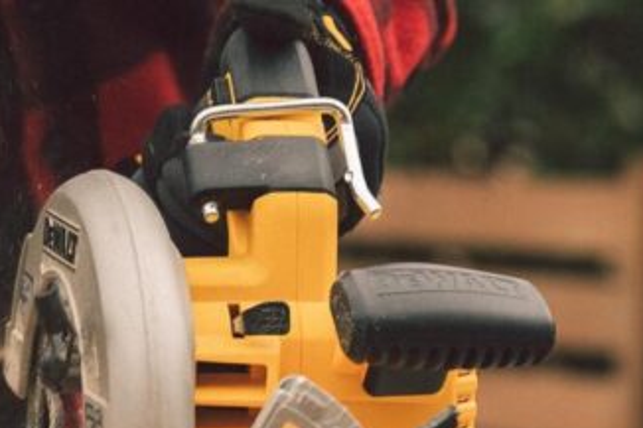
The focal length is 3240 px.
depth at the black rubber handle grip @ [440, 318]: 1.4 m
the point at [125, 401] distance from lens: 1.5 m
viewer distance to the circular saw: 1.5 m
